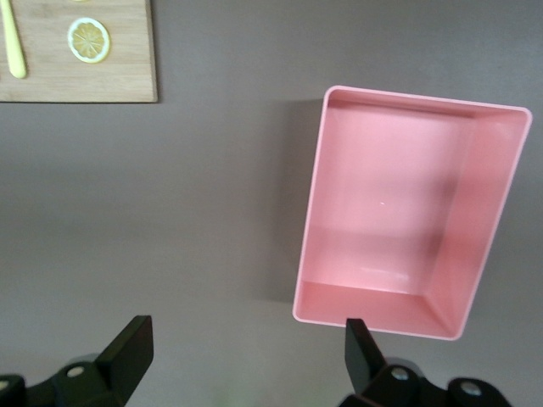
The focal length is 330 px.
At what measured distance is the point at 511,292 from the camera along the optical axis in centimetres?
54.7

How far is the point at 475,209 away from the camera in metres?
0.456

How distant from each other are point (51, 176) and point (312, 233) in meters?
0.442

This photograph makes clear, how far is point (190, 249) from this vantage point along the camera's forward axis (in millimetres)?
560

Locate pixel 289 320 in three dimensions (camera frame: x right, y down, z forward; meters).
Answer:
(0.029, 0.208, 0.587)

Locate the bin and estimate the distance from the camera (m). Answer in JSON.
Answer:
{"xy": [496, 212], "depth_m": 0.415}

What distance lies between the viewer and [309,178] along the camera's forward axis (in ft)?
1.690

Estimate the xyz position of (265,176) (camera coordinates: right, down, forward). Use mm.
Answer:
(-13, -44, 519)

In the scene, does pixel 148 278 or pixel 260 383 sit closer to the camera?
pixel 148 278

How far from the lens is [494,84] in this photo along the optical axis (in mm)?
462

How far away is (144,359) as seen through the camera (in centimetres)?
14.2

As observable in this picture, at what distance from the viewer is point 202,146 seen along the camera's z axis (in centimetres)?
51.1

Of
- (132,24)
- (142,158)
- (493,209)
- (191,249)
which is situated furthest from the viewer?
(191,249)

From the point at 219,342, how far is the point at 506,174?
20.87 inches

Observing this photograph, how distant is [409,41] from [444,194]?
0.762 ft

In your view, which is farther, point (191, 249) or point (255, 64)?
point (191, 249)

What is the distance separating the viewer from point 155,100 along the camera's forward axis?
0.487 meters

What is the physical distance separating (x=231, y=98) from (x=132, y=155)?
18.3 centimetres
